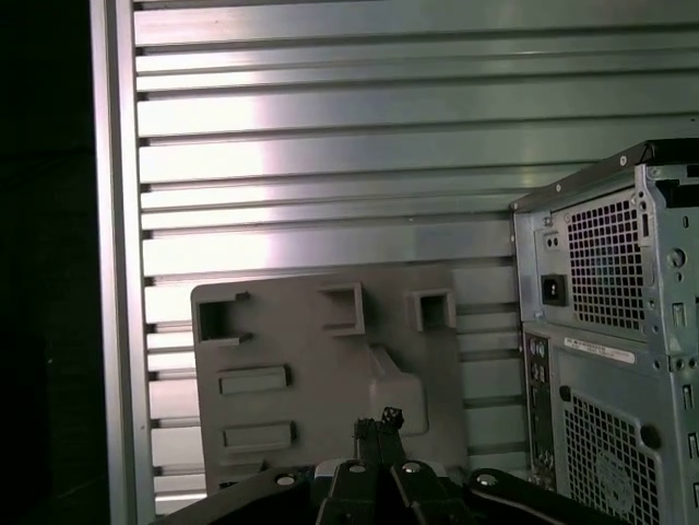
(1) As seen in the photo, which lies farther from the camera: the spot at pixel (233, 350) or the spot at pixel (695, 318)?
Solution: the spot at pixel (233, 350)
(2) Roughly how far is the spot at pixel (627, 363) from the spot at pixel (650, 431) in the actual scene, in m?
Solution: 0.034 metres
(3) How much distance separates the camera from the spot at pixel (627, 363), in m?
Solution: 0.227 metres
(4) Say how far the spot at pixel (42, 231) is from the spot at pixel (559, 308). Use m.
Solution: 1.313 metres
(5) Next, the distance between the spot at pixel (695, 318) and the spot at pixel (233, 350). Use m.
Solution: 0.305 metres
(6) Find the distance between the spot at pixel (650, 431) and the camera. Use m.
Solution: 0.212 metres
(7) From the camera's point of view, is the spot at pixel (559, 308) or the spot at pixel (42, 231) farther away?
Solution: the spot at pixel (42, 231)
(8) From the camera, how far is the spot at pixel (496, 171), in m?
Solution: 0.373 metres
